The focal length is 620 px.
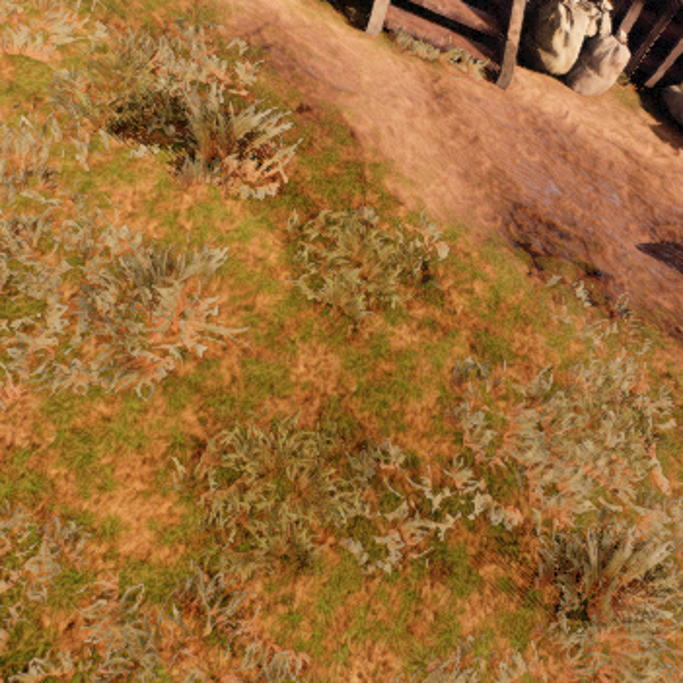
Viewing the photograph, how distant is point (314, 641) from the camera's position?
241 centimetres

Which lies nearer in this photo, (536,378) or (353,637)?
(353,637)

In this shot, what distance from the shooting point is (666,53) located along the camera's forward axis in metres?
6.43

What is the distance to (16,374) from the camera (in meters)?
2.53

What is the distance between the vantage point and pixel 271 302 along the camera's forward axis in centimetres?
291

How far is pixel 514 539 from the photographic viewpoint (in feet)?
8.98

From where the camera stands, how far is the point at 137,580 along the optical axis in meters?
2.38

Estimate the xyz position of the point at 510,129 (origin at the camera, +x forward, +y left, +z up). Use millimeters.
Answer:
(4423, -1281, 1607)

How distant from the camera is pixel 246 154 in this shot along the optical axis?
10.2 feet

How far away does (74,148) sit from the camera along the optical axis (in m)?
2.95

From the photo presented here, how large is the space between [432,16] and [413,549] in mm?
4725

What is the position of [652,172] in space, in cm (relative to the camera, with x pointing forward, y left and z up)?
(501, -271, 147)

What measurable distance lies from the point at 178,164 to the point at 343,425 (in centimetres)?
150

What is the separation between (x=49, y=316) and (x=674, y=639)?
2928 millimetres

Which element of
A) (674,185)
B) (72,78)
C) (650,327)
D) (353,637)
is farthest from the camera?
(674,185)

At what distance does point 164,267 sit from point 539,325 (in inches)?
76.6

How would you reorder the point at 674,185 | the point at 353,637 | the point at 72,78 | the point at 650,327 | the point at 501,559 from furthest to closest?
the point at 674,185
the point at 650,327
the point at 72,78
the point at 501,559
the point at 353,637

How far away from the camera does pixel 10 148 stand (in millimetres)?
2830

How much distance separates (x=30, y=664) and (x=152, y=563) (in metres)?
0.43

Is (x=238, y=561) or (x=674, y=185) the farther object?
(x=674, y=185)

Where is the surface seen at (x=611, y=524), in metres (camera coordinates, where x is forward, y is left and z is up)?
(2.81, -1.22, -0.80)

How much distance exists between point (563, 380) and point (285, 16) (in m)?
2.99

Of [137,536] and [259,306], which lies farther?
[259,306]
